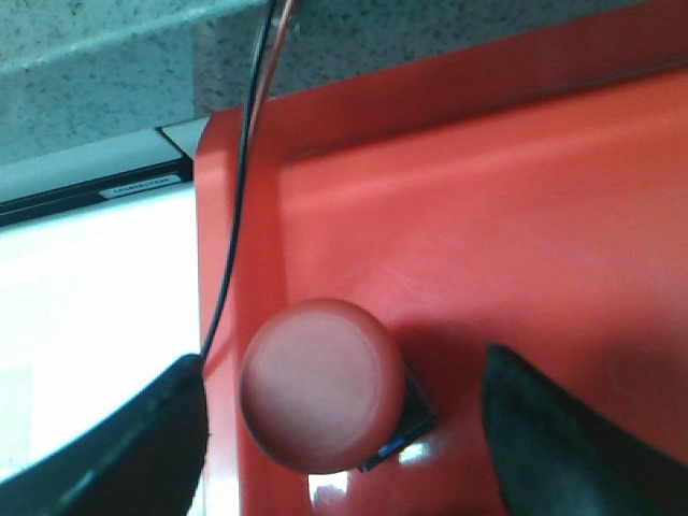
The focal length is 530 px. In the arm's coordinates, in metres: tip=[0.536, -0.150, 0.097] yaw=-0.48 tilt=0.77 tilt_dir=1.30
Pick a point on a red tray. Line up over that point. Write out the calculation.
Red tray: at (481, 215)
Spot straight below the gripper: (354, 390)
Offset right in the image ≈ 0.036 m
Offset up in the image ≈ 0.072 m
Image right, in the arm's axes = (cos(yaw), sin(yaw)) = (cos(-0.48), sin(-0.48)) = (0.887, -0.462)
Image up, in the arm's axes = (-sin(yaw), cos(yaw)) = (0.462, 0.887)
Move = offset right * image right + offset up * image up = 0.036 * (0.887, -0.462) + 0.072 * (0.462, 0.887) = (0.065, 0.047) m
Goal = tip + move = (0.536, -0.150) + (0.065, 0.047) = (0.601, -0.103) m
Distance to move = sqrt(0.065^2 + 0.047^2) = 0.080 m
Lined up before moving (within 0.02 m)? 0.080 >= 0.02, so no
